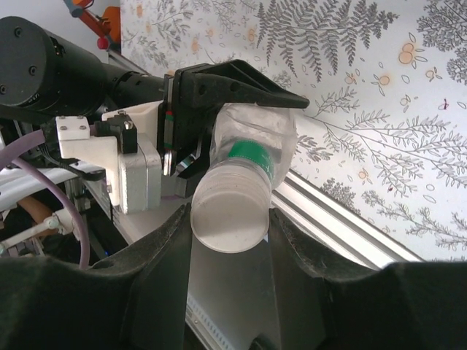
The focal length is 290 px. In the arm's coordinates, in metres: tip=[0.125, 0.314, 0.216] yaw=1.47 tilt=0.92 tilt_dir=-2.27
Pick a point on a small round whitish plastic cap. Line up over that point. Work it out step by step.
Small round whitish plastic cap: at (230, 202)
Going straight down, the gripper lands at: (231, 210)
Offset right in the picture ≈ 0.009 m
Offset up in the picture ≈ 0.011 m
Picture right, in the arm's axes = (cos(yaw), sin(yaw)) = (cos(1.47), sin(1.47)) = (0.101, 0.995)
Picture up, in the arm's axes = (-sin(yaw), cos(yaw)) = (-0.995, 0.101)
Move = offset right × picture right + offset up × picture up = 0.009 × (0.101, 0.995) + 0.011 × (-0.995, 0.101) = (-0.010, 0.010) m
Goal = tip + move = (0.125, 0.314) + (-0.010, 0.010) = (0.115, 0.324) m
Length of the move = √((-0.010)² + 0.010²) = 0.014 m
Lined up before moving (within 0.02 m)? 0.014 < 0.02, so yes
